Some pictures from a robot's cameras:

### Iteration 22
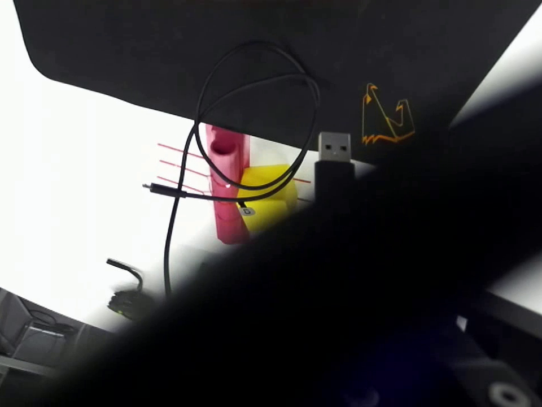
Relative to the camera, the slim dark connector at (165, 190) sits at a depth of 48.5cm.
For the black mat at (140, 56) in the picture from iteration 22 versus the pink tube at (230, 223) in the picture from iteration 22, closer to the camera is the black mat.

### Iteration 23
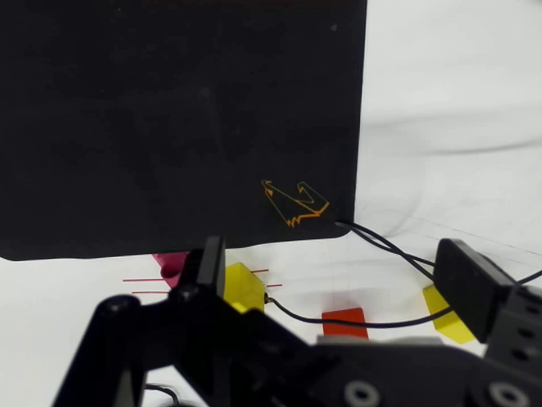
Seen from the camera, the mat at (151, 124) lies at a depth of 30.7cm.

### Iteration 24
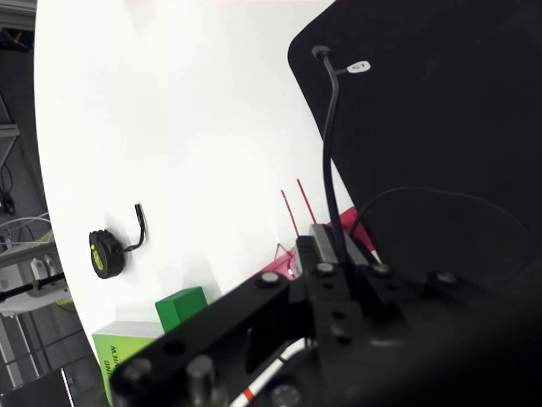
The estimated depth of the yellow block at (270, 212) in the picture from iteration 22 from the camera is 43.8cm.
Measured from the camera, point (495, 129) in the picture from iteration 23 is 31.8cm away.

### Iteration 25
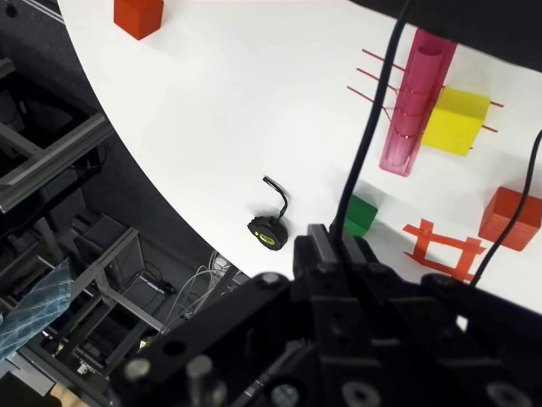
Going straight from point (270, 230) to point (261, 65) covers 35.6cm.
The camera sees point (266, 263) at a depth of 101.9cm.
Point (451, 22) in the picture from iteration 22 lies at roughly 28.8cm from the camera.
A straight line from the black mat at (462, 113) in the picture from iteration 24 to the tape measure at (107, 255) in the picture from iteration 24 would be 60.5cm long.
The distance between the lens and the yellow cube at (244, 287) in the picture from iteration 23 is 41.8cm.
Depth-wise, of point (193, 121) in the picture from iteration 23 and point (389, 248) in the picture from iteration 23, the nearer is point (193, 121) in the picture from iteration 23.
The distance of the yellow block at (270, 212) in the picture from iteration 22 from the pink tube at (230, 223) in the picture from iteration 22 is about 6.4cm.
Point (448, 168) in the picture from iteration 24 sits 32.2cm from the camera.
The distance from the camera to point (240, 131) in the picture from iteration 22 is 39.2cm.
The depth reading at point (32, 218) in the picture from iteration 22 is 60.3cm.
